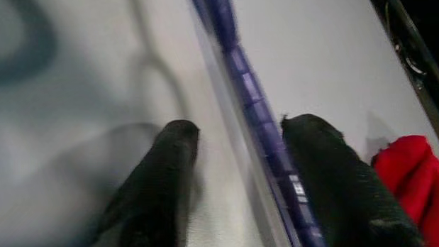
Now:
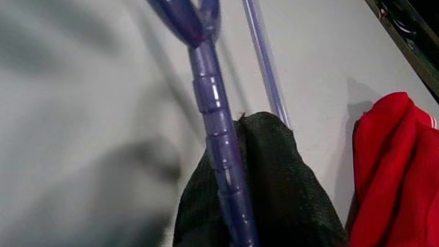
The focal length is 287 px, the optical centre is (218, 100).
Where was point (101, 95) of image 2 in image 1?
[162, 100]
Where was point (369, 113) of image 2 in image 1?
[387, 152]
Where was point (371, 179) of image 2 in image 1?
hidden
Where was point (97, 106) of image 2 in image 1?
[158, 110]
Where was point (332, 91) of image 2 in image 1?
[354, 124]
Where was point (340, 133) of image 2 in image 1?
hidden
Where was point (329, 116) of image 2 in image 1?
hidden
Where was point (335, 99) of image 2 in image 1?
[356, 131]
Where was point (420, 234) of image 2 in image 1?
out of view
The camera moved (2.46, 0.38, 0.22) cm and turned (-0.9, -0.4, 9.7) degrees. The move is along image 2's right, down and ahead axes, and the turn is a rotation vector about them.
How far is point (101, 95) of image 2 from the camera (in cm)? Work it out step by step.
In image 1: (162, 100)
Lens distortion: small
Without the rotation = (162, 100) rotated by (0.9, 0.4, -9.7) degrees = (164, 105)
Disparity in x = 164 - 101 = 63 px
Pixels from centre = 164 - 218 = -54 px
Depth = (focal length × move right - pixels from centre × move ahead) / disparity = (287 × 2.46 - (-54) × 0.22) / 63 = (706.02 - (-11.88)) / 63 = 717.9 / 63 = 11.4 cm
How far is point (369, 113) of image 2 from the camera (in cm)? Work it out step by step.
In image 1: (387, 152)
Lens distortion: small
Without the rotation = (387, 152) rotated by (0.9, 0.4, -9.7) degrees = (395, 118)
Disparity in x = 395 - 369 = 26 px
Pixels from centre = 395 - 218 = 177 px
Depth = (focal length × move right - pixels from centre × move ahead) / disparity = (287 × 2.46 - 177 × 0.22) / 26 = (706.02 - 38.94) / 26 = 667.08 / 26 = 25.7 cm
